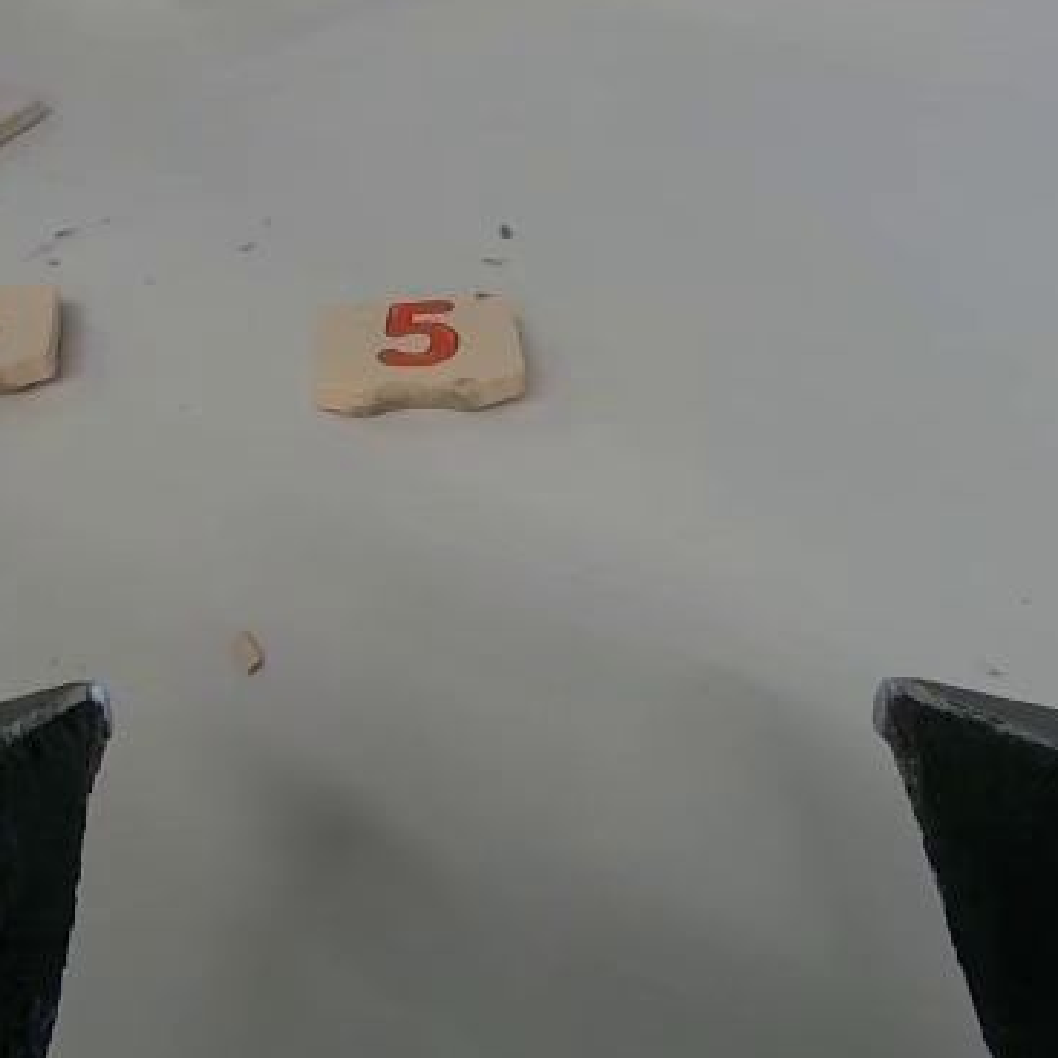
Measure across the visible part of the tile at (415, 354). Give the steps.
True size ≈ 3.5 cm
Edges: (316, 360), (520, 349)
Size in the image = sqrt((520 - 316)^2 + (360 - 349)^2) = 204 px
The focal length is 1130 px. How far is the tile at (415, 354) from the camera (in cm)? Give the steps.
Depth = focal length * true size / size in the image = 1130 * 3.5 / 204 = 19.4 cm
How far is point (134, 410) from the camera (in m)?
0.187
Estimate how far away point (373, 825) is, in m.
0.130
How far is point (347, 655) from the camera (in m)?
0.149
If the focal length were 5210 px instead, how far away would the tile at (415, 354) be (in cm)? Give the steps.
Depth = focal length * true size / size in the image = 5210 * 3.5 / 204 = 89.4 cm
